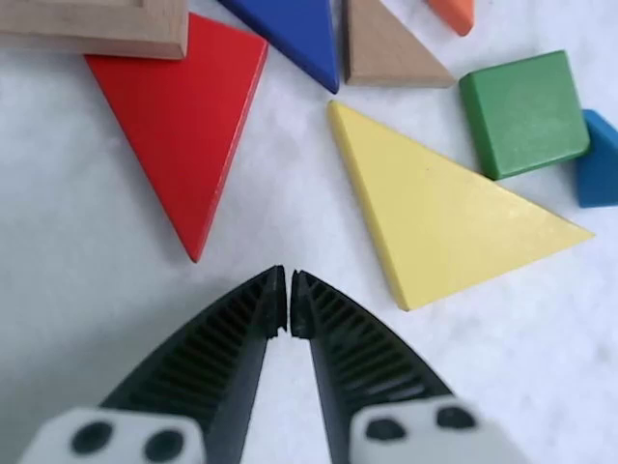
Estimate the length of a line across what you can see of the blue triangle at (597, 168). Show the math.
Real size ≈ 3.4 cm
Edges: (597, 113), (597, 206)
Size in the image = 206 − 113 = 93 px
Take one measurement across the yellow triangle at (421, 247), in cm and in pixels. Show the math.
Real size ≈ 5.3 cm
Edges: (396, 297), (462, 167)
Size in the image = √((462 − 396)² + (297 − 167)²) = 146 px
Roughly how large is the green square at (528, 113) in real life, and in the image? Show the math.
Real size ≈ 3.8 cm
Edges: (471, 129), (577, 100)
Size in the image = √((577 − 471)² + (129 − 100)²) = 110 px
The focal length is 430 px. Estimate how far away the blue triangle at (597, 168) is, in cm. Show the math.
Distance from the camera = focal length × real size / size in the image = 430 × 3.4 / 93 = 15.7 cm
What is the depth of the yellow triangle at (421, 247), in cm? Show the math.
Distance from the camera = focal length × real size / size in the image = 430 × 5.3 / 146 = 15.6 cm
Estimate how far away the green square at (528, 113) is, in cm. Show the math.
Distance from the camera = focal length × real size / size in the image = 430 × 3.8 / 110 = 14.9 cm
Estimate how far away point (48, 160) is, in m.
0.145
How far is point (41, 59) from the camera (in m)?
0.146
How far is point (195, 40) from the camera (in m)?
0.144
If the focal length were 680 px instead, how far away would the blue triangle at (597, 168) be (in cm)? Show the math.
Distance from the camera = focal length × real size / size in the image = 680 × 3.4 / 93 = 24.9 cm
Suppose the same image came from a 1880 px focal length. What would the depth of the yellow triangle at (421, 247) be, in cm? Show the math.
Distance from the camera = focal length × real size / size in the image = 1880 × 5.3 / 146 = 68.2 cm
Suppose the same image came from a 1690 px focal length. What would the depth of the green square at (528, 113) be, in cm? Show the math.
Distance from the camera = focal length × real size / size in the image = 1690 × 3.8 / 110 = 58.4 cm
